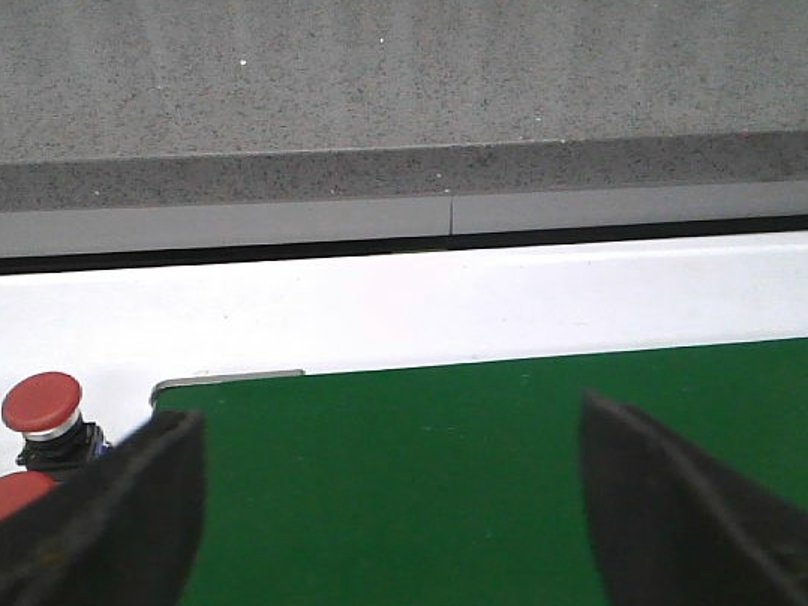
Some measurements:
What does the red button at (39, 402) measure across? Answer in cm. Spell it out.
Four centimetres

